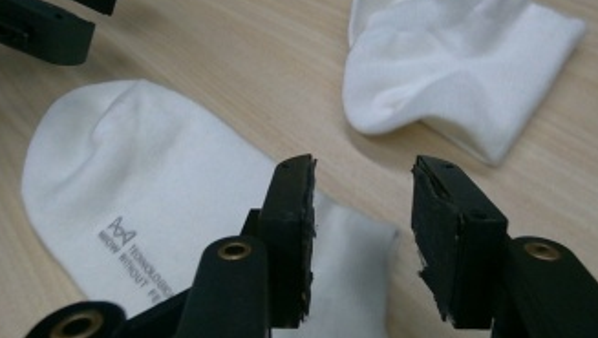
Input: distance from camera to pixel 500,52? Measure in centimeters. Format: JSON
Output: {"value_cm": 15.9}
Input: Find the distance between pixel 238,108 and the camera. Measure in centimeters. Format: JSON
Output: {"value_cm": 18.1}
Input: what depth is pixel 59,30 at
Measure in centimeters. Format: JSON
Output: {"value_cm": 15.7}
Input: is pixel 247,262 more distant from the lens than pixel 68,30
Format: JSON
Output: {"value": false}
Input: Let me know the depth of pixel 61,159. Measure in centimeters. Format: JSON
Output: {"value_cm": 17.7}
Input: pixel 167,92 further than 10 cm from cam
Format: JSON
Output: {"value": true}
